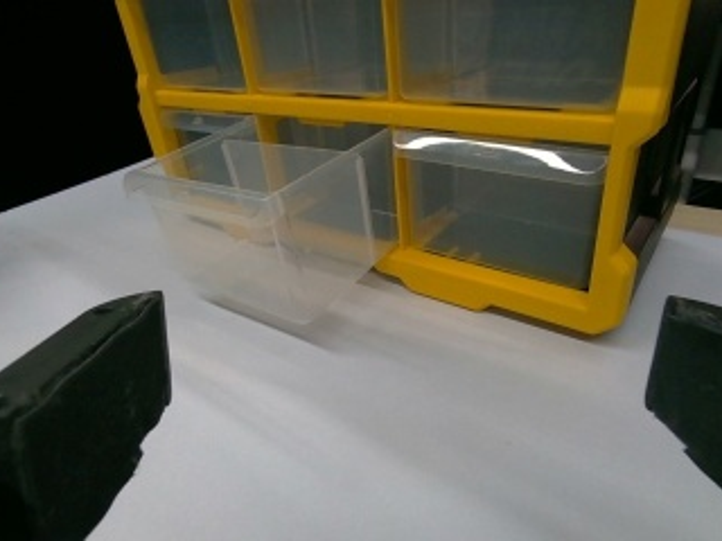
In terms of distance from the camera, does point (177,41) exceed point (195,508)? True or false?
true

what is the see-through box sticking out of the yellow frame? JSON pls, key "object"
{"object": "drawer"}

Which of the two, point (429,176) or point (75,427), is further from the camera?
Point (429,176), I'd say.

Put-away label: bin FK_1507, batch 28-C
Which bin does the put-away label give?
The label gives bin FK_1507.

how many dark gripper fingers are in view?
Two fingers

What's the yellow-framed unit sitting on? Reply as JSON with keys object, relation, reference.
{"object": "yellow-framed unit", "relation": "on", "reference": "white surface"}

What is the distance between the camera and point (192,215)?
The camera is 10.1 inches from point (192,215).

Quick one: depth of the open drawer @ (274,226)?
Around 9.1 inches.

